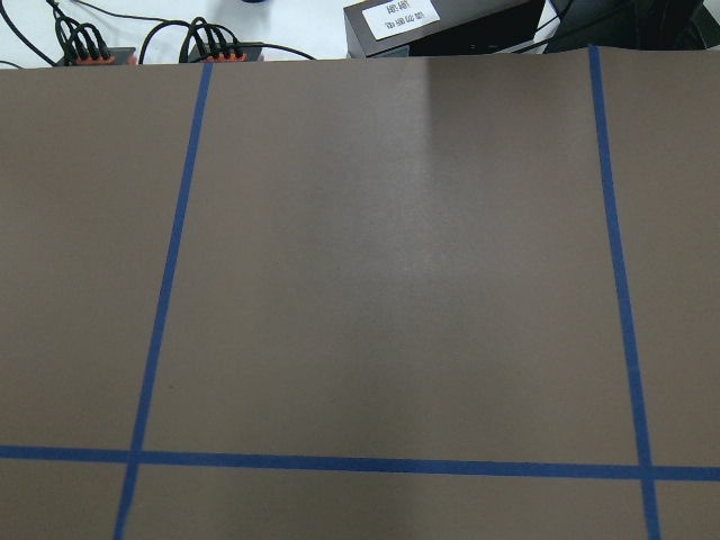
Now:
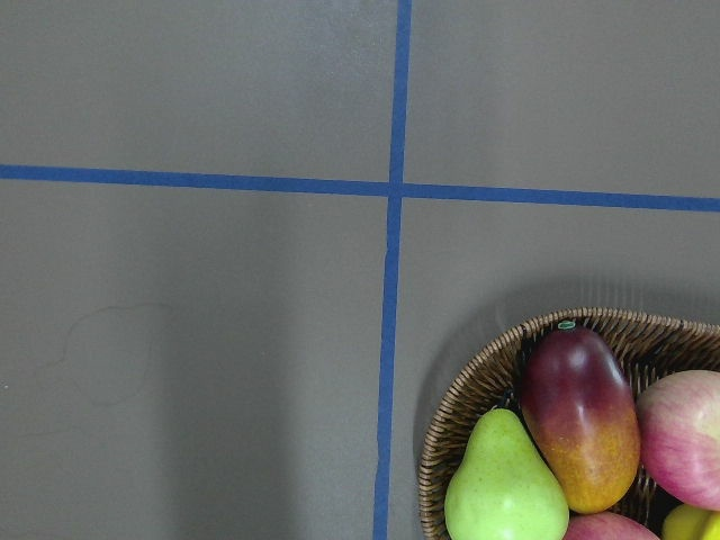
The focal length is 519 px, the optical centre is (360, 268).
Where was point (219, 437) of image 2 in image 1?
out of view
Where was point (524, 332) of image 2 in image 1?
out of view
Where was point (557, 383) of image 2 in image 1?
out of view
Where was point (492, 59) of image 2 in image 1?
[714, 345]
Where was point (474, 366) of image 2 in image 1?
out of view
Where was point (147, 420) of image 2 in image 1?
out of view
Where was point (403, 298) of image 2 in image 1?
out of view
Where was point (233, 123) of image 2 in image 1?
[487, 411]
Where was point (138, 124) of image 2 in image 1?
[403, 414]
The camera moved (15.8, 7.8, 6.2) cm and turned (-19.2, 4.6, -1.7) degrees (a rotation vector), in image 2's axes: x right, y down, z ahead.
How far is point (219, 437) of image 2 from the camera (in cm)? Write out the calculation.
Match in image 1: out of view, so can't triangulate
Depth by eye ≈ 37.0 cm
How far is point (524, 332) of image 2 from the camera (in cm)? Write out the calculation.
Match in image 1: out of view, so can't triangulate
Depth by eye ≈ 33.5 cm
